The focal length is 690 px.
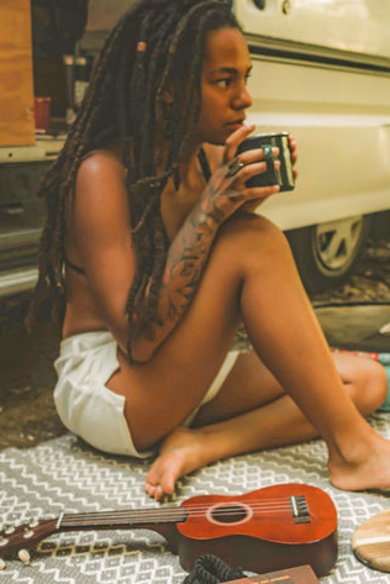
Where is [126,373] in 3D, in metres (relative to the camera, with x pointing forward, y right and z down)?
(1.73, -0.17, 0.21)

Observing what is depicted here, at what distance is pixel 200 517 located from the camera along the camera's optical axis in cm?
143

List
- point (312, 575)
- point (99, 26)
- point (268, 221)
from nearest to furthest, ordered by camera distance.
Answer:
point (312, 575) < point (268, 221) < point (99, 26)

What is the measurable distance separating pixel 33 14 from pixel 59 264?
224 cm

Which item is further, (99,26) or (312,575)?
(99,26)

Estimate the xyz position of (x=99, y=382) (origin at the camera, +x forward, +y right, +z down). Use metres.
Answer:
(1.77, -0.24, 0.23)

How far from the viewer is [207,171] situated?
2.02 meters

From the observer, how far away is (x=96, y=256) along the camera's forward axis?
5.52 feet

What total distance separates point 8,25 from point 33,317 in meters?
0.76

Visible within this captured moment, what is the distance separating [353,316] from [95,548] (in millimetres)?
1389

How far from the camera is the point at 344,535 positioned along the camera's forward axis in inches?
61.6

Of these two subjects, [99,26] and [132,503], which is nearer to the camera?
[132,503]

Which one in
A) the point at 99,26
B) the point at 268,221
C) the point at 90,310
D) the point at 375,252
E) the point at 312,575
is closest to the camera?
the point at 312,575

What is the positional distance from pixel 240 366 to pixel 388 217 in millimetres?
3300

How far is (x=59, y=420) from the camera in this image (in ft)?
7.42

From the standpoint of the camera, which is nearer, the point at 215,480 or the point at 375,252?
the point at 215,480

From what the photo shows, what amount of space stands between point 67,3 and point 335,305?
2.28 m

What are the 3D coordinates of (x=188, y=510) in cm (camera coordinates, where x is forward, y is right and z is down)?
(144, -1, 47)

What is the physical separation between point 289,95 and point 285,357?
55.2 inches

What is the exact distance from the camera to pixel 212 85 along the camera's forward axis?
66.9 inches

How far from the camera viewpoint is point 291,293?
1.63 metres

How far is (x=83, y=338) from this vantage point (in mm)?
1901

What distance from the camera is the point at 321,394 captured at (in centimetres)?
167
